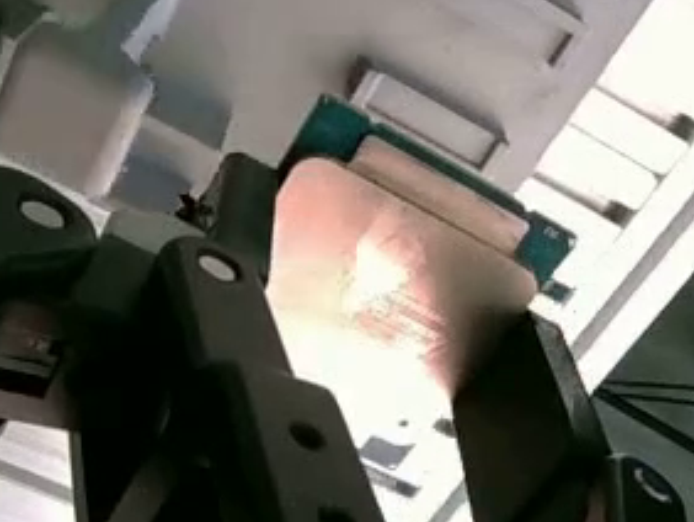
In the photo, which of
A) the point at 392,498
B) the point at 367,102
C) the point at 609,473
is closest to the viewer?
the point at 609,473

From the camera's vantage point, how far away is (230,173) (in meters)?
0.139

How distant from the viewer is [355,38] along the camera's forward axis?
34.5cm

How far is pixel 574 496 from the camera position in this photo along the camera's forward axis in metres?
0.125

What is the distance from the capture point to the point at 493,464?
0.463 feet

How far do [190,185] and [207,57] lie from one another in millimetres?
48

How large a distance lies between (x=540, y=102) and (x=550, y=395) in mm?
236

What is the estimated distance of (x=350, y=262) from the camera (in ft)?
0.474

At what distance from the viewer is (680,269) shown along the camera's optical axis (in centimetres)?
39.7

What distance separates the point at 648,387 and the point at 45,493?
1.056 m

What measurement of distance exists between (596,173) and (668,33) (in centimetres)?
5.6

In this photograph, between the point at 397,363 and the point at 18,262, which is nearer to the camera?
the point at 18,262

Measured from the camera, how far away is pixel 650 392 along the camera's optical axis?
1.342 meters

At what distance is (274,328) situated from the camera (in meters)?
0.103

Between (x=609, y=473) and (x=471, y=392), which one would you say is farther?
(x=471, y=392)

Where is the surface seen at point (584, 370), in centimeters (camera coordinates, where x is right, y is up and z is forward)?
(10.1, -4.7, 41.9)

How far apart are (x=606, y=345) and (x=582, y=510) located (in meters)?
0.303

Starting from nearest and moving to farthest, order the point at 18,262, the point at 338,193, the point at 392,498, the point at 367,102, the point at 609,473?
the point at 18,262 → the point at 609,473 → the point at 338,193 → the point at 367,102 → the point at 392,498

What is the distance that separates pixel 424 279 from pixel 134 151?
0.776 ft

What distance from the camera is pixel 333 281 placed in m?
0.146

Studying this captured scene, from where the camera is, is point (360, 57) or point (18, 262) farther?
point (360, 57)

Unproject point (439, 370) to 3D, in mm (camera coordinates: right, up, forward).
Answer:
(14, -17, 154)

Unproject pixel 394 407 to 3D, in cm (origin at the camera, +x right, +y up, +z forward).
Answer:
(0.8, -2.4, 15.7)
